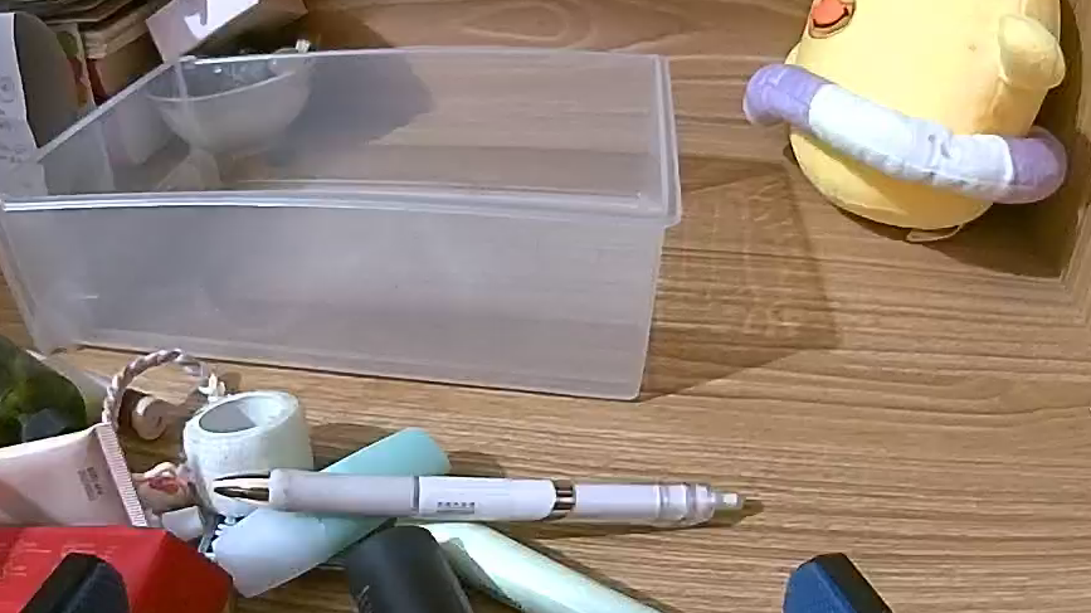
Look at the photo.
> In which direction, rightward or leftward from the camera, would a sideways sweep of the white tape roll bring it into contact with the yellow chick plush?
Rightward
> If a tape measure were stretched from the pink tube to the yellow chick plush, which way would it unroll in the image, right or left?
Right
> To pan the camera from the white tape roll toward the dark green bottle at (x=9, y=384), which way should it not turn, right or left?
Right
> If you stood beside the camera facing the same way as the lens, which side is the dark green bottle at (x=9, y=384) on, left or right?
Left
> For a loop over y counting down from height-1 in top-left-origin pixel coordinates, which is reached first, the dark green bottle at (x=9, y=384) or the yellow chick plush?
The dark green bottle
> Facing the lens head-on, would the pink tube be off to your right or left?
Right
